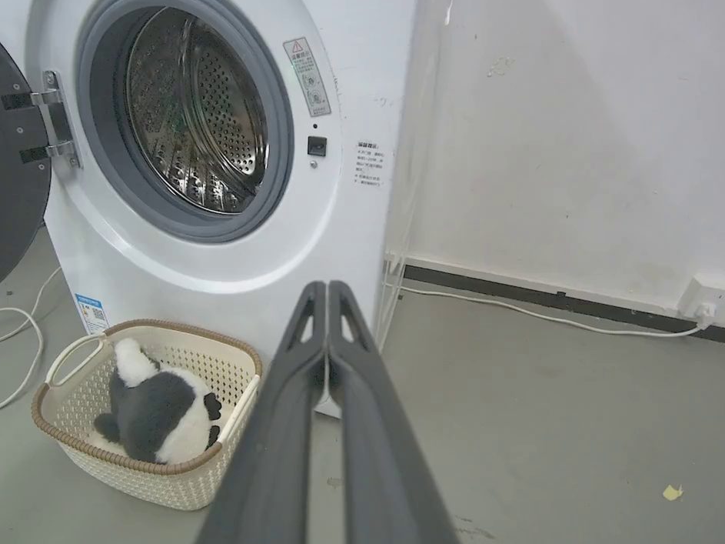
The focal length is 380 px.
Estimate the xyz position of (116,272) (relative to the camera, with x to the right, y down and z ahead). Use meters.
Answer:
(-0.429, 0.001, 0.613)

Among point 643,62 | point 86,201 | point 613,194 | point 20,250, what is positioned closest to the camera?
point 20,250

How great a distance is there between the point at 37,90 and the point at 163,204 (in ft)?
0.77

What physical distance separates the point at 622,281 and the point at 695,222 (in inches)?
7.23

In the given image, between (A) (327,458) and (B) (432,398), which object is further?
(B) (432,398)

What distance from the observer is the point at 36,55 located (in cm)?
46.3

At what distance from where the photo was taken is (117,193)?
0.55m

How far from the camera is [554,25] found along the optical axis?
0.74 m

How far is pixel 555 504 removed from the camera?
0.60 meters

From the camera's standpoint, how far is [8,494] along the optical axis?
48.8 centimetres

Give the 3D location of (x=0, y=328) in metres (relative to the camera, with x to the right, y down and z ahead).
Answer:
(-0.837, 0.131, 0.767)

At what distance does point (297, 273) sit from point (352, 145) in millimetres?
189

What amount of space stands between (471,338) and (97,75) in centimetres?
86.6

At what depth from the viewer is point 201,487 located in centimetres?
47.2

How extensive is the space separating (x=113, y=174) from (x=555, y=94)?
83.7cm

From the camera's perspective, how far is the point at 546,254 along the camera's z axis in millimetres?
967

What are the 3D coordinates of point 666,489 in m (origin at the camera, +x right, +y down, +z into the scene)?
(0.480, 0.345, 0.631)

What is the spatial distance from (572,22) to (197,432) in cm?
96.8

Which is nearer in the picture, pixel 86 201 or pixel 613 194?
pixel 86 201

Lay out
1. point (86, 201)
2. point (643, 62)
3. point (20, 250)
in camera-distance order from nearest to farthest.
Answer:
point (20, 250)
point (86, 201)
point (643, 62)

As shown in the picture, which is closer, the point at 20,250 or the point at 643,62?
the point at 20,250

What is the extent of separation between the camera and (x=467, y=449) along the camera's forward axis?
0.66 metres

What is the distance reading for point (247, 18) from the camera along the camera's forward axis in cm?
38.8
